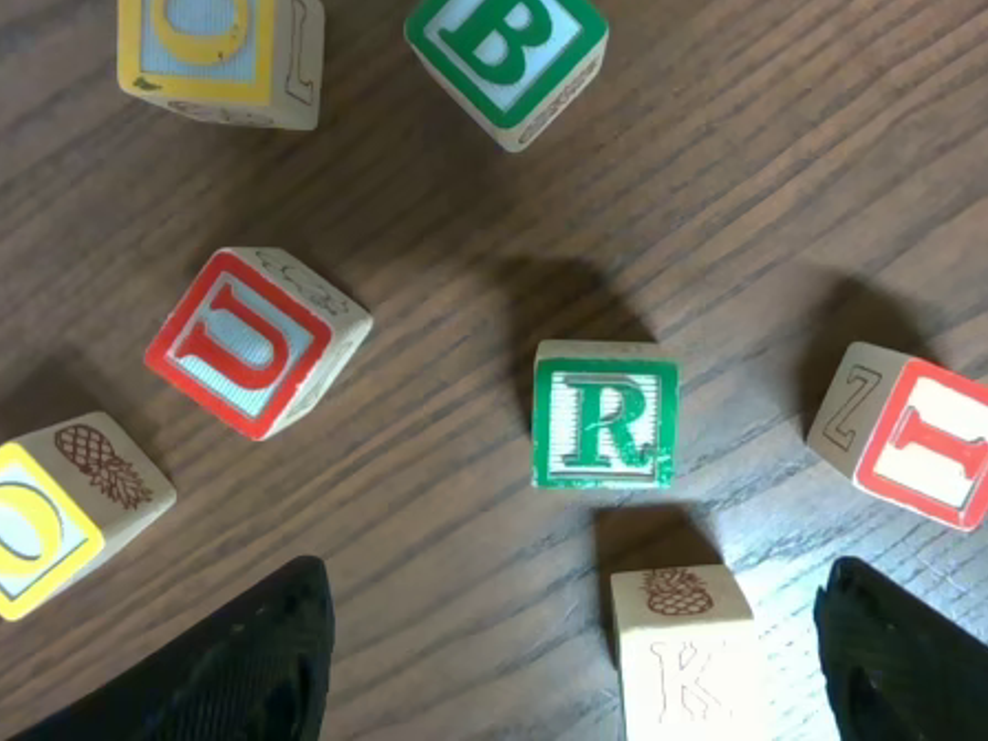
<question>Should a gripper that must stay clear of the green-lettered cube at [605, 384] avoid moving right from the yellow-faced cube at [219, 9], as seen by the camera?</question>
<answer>yes</answer>
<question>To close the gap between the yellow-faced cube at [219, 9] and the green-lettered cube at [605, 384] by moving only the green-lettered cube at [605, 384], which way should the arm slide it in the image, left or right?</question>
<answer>left</answer>
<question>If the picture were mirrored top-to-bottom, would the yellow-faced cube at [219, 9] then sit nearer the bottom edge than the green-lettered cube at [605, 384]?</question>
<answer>yes</answer>
